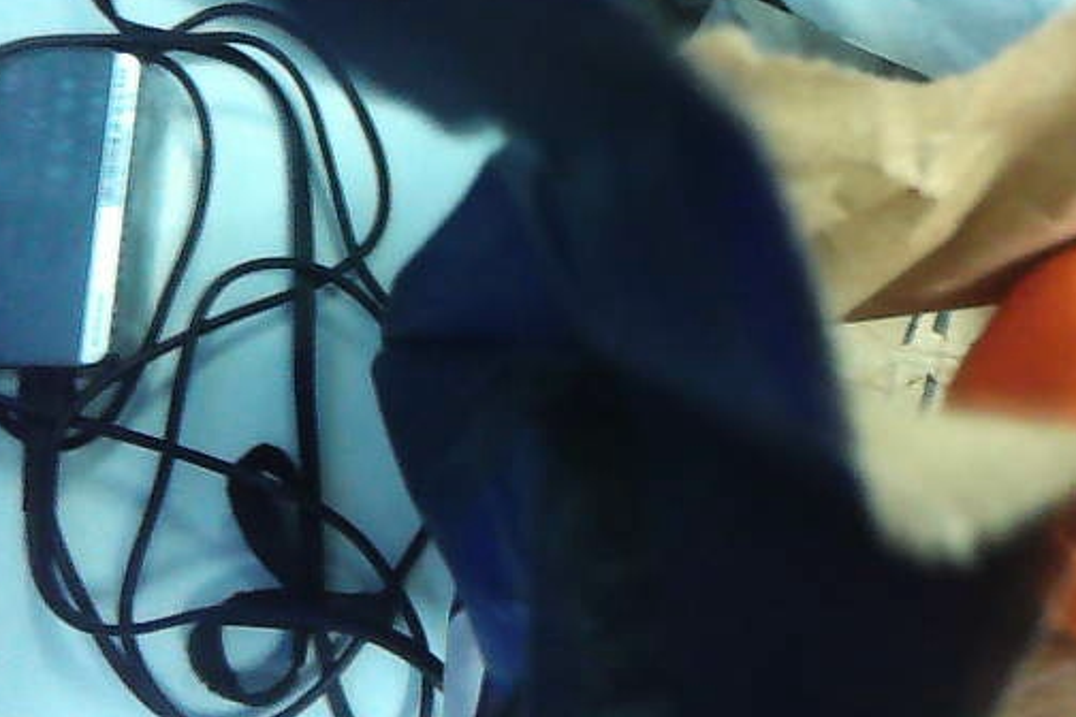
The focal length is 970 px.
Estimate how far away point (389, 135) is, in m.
0.367
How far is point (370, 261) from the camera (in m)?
0.354
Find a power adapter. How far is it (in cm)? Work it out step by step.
Position in the image: (52, 212)
Endpoints: (31, 365), (64, 47)
Size in pixels = sqrt((64 - 31)^2 + (365 - 47)^2) = 320 px
True size: about 10.9 cm
Distance from the camera = focal length * true size / size in pixels = 970 * 10.9 / 320 = 33.0 cm
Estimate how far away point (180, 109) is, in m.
0.359
